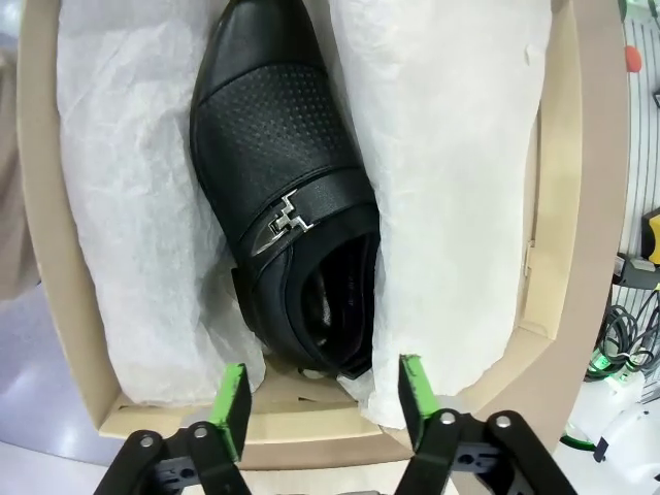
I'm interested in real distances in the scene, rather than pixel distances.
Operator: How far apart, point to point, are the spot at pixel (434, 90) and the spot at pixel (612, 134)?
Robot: 29.0 centimetres.
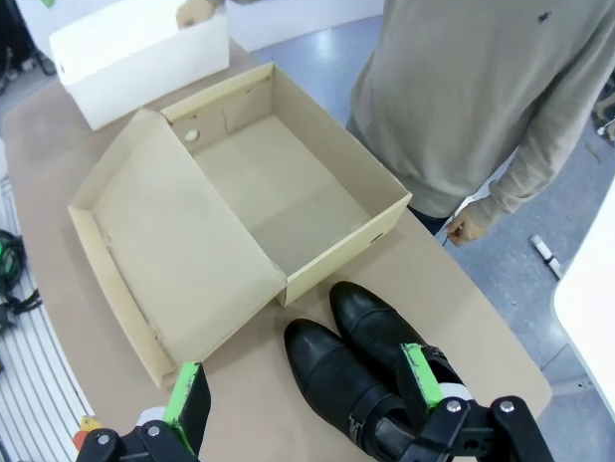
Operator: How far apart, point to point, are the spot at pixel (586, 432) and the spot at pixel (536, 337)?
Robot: 61.7 centimetres.
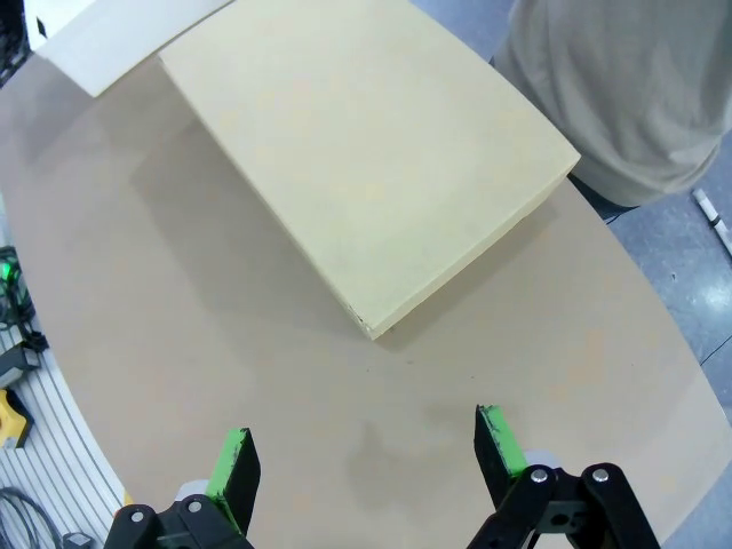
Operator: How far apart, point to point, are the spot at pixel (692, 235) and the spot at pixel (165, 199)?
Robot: 173.4 centimetres.
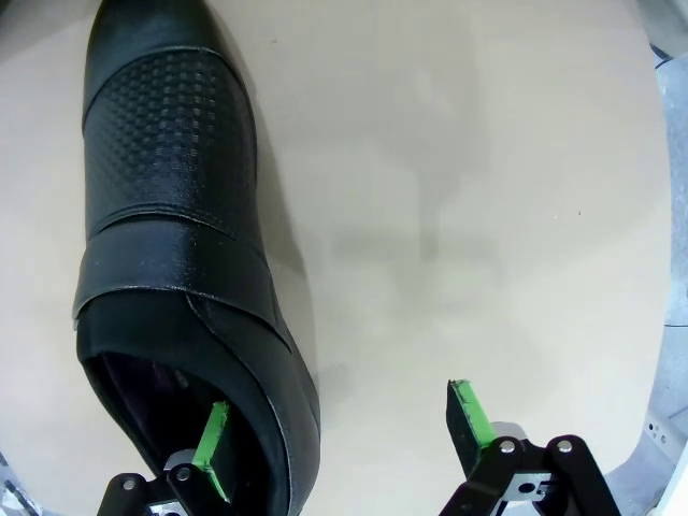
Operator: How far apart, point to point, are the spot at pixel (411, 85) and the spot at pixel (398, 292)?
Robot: 10.3 centimetres.
